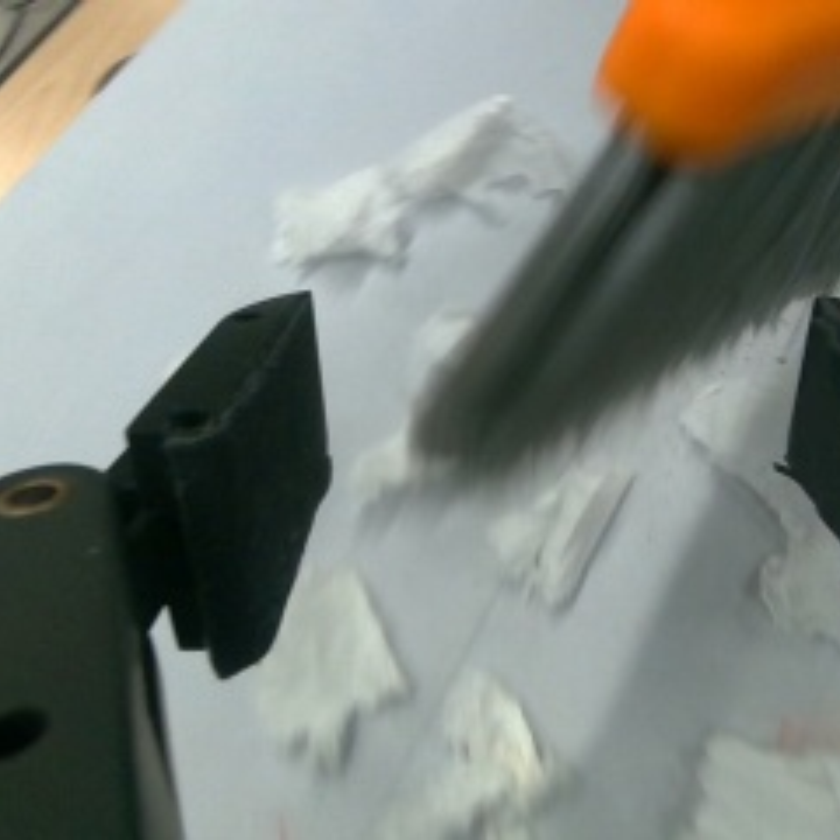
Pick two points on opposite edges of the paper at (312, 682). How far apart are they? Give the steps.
Physical size ≈ 4.5 cm
Endpoints: (269, 730), (372, 616)
Size in pixels = √((372 − 269)² + (730 − 616)²) = 154 px
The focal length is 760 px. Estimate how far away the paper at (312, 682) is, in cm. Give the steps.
Depth = focal length × physical size / size in pixels = 760 × 4.5 / 154 = 22.2 cm
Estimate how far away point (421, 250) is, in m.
0.289
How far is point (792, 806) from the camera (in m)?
0.191
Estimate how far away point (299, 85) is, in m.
0.343
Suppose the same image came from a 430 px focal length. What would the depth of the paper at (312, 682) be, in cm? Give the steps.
Depth = focal length × physical size / size in pixels = 430 × 4.5 / 154 = 12.6 cm
